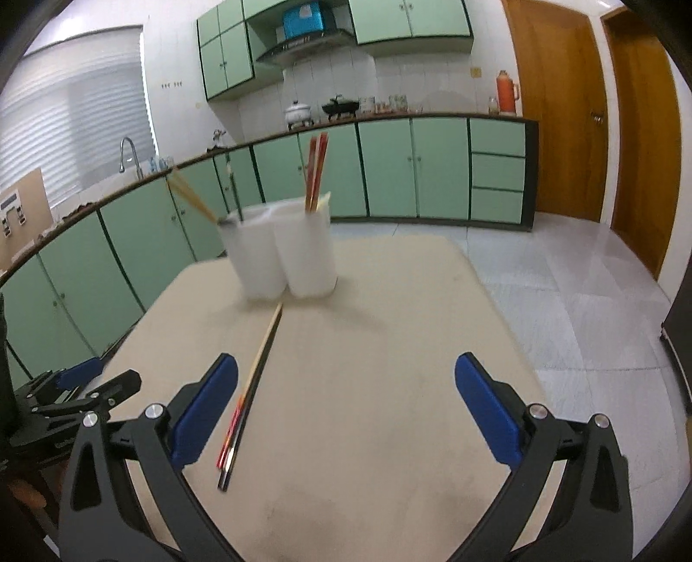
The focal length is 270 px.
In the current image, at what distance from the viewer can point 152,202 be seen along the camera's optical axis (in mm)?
1186

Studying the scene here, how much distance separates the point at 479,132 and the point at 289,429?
1.718 meters

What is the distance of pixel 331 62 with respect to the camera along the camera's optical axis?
5.605 ft

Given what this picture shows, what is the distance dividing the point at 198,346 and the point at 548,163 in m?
2.463

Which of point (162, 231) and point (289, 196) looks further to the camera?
point (289, 196)

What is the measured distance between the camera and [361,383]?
0.777 ft

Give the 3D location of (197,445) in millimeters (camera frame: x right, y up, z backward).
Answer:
(-49, -53, -65)

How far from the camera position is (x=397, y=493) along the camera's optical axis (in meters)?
0.144

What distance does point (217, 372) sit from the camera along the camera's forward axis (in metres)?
0.091

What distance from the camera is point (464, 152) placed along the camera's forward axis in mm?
1391

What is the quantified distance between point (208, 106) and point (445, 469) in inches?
113.82

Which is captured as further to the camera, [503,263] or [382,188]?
[382,188]

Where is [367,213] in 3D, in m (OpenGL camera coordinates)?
(0.149, 0.511, -1.897)

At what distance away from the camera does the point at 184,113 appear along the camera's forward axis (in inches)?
65.77

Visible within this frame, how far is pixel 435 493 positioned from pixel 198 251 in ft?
5.912

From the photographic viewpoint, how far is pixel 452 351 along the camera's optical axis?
0.816 ft

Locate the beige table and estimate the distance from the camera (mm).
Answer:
(389,346), 270 mm

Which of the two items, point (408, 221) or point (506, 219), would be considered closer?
point (506, 219)
